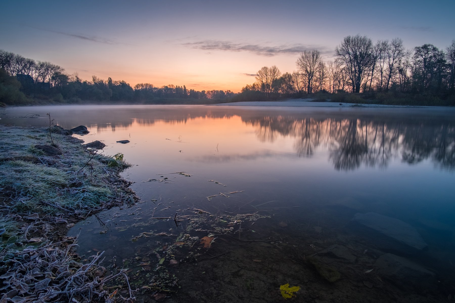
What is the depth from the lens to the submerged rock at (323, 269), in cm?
248.6
